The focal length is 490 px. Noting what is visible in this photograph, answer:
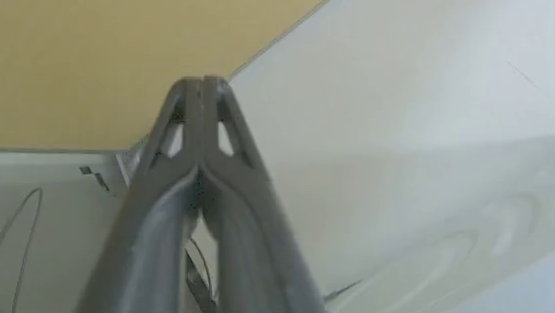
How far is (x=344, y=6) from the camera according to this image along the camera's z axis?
1.044 meters

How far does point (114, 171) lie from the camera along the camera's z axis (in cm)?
116.1

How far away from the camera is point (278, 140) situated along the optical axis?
1.112 metres

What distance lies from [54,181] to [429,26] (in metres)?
0.820

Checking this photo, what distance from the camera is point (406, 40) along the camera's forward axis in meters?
1.001

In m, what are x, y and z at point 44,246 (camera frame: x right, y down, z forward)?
(-0.425, 0.166, 0.887)

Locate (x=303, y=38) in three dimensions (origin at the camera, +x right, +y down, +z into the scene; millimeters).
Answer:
(55, -258, 1078)

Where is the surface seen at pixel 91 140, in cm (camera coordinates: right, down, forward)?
(-38.3, -2.9, 98.2)

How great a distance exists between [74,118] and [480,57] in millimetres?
763

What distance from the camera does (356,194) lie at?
3.460 ft

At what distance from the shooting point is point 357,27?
40.76 inches

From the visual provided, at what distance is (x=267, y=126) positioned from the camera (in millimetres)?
1117

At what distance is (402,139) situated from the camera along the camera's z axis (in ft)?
3.321

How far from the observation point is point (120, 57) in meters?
0.774
